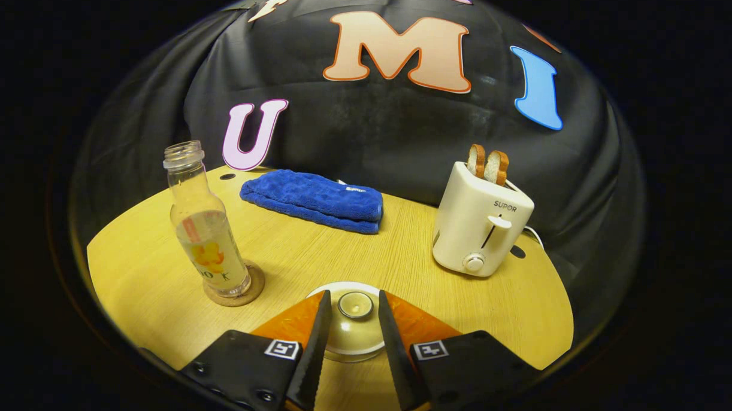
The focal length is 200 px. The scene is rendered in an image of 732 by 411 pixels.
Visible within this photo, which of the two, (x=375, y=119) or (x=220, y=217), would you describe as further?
(x=375, y=119)

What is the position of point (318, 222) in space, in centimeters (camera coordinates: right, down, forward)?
(-9.6, 3.9, 37.8)

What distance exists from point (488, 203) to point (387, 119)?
367 millimetres

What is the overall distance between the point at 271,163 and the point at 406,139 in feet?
1.589

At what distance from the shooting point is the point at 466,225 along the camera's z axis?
0.248 meters

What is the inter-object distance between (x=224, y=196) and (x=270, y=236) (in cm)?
25.2

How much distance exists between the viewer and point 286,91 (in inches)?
18.59

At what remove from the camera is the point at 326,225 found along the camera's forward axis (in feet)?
1.236

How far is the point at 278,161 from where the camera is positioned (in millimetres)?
624

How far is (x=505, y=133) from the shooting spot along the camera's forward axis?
0.363m

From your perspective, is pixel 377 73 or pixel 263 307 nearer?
pixel 263 307

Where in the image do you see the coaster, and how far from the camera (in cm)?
[256,286], 20.4 cm

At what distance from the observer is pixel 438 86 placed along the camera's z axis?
14.63 inches

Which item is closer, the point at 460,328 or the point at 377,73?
the point at 460,328

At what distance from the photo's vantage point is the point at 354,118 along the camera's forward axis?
487 mm

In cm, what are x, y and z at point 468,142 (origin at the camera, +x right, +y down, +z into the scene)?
(26.2, -18.4, 42.0)

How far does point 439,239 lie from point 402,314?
21.9cm

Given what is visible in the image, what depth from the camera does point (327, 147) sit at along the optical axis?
1.815 feet
